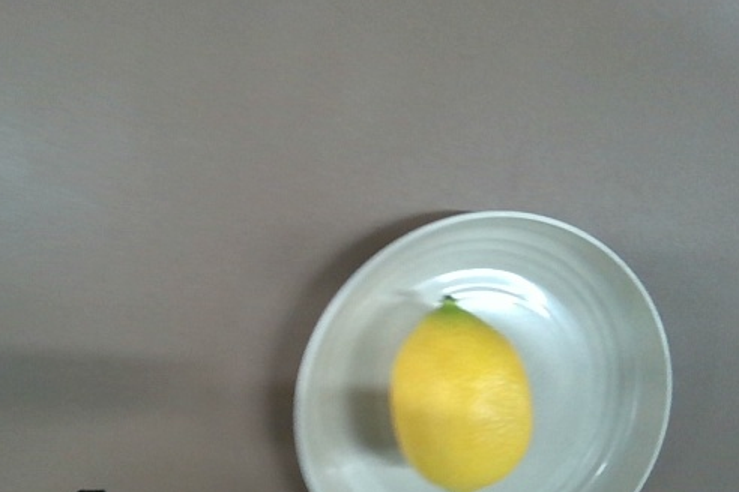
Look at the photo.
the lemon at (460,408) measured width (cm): 7.1
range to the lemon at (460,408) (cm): 24.3
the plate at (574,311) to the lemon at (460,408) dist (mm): 99
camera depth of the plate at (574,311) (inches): 11.7
